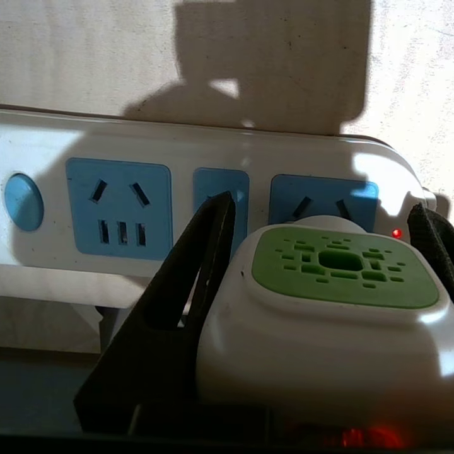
approx. length of the blue oval button: 21 mm
